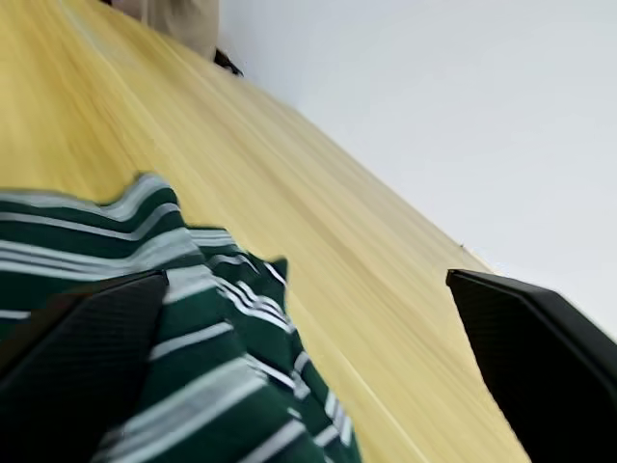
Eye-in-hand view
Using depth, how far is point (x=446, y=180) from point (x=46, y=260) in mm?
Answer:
roughly 726 mm
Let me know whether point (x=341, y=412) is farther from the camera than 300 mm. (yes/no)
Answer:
no
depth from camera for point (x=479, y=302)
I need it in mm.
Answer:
roughly 79 mm
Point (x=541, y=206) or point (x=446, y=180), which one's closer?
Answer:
point (x=541, y=206)
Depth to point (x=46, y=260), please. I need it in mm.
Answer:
roughly 120 mm
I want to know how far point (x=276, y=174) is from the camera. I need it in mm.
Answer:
roughly 382 mm
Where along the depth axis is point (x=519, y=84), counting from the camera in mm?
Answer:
roughly 578 mm
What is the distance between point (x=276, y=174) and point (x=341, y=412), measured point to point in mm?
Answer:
roughly 299 mm
